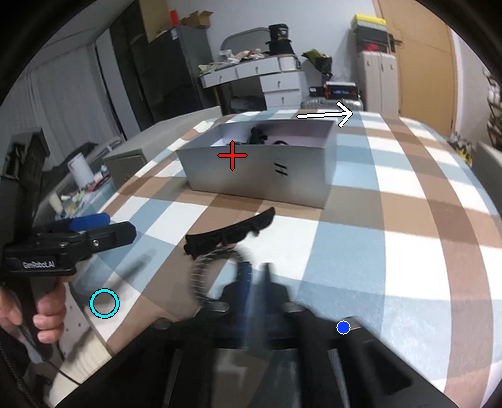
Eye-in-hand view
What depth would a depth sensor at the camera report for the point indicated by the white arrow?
17.8in

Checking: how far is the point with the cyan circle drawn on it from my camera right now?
5.5in

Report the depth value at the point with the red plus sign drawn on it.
7.5in

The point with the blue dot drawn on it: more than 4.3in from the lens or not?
no

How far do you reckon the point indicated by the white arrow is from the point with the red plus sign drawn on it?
18.2in

